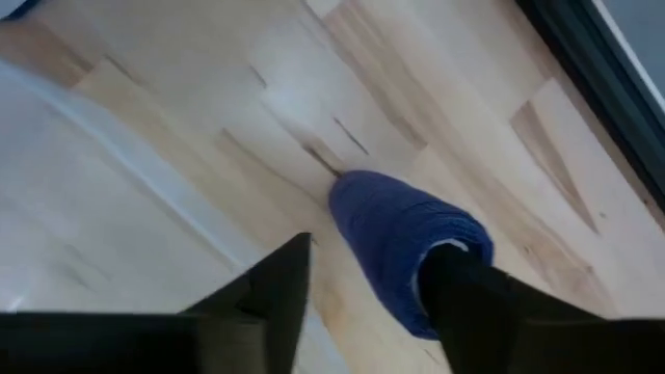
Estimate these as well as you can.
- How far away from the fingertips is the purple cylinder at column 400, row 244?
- 1.9 centimeters
